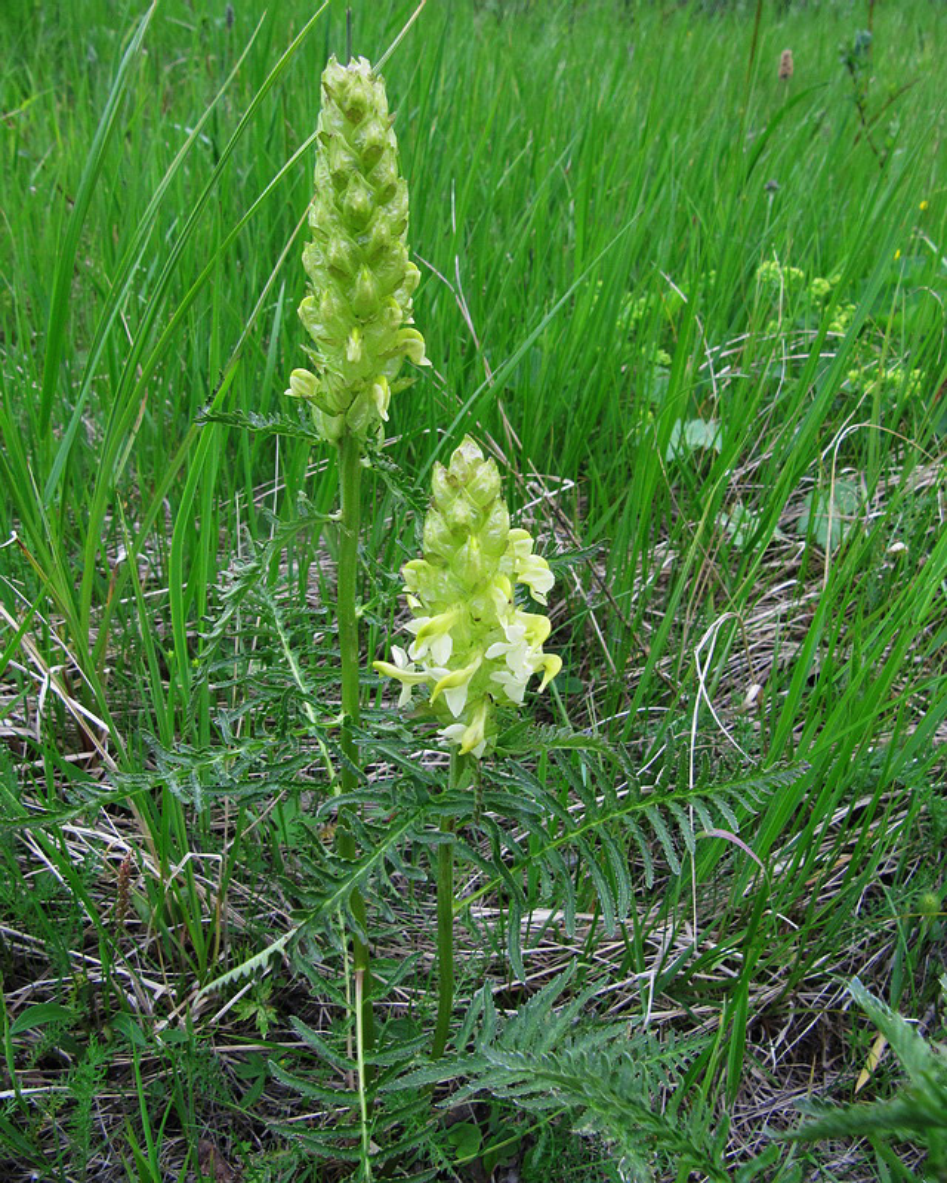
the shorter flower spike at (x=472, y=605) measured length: 8 centimetres.
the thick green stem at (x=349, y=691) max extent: 18 centimetres.
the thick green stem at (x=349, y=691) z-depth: 39 centimetres.
